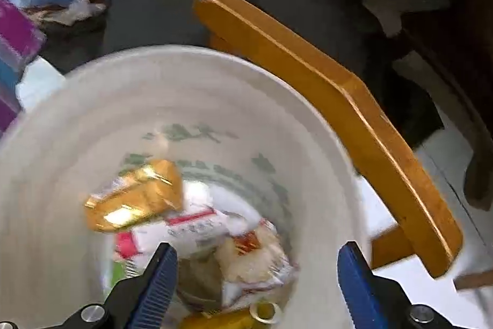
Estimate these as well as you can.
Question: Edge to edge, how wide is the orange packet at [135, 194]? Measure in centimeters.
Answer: 5.7 cm.

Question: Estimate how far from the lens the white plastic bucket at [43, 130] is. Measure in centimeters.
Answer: 20.3 cm.

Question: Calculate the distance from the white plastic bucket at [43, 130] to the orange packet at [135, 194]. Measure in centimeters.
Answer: 13.4 cm.

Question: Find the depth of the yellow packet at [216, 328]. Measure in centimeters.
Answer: 29.2 cm.

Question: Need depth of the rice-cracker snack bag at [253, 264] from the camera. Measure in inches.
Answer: 11.8 in.

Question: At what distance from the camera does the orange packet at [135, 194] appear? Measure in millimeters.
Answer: 321 mm.

